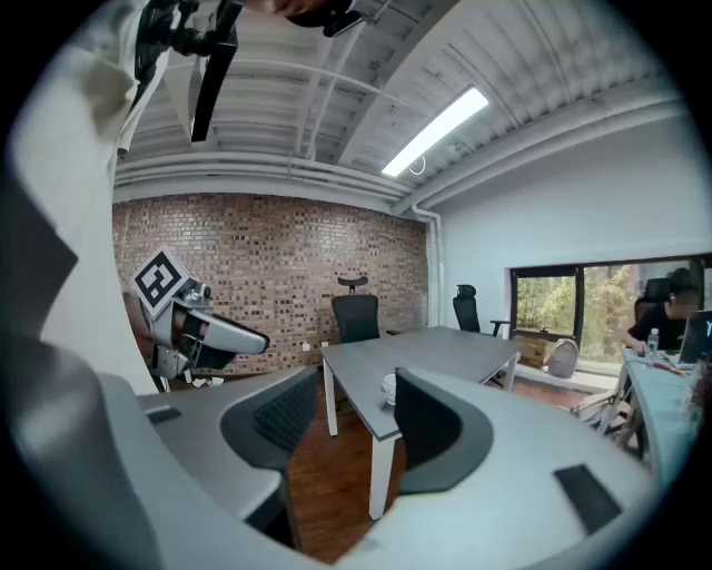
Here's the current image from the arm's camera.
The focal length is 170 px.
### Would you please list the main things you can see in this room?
I can see tables, office chairs, a window, a ceiling light, pipes, a brick wall, a person at a desk, and a robotic gripper with a square marker.

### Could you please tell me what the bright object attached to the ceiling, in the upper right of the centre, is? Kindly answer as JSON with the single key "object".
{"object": "ceiling light"}

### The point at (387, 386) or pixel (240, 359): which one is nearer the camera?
point at (387, 386)

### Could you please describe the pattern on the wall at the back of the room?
The back wall has a brick pattern in mixed reddish-brown and lighter tones.

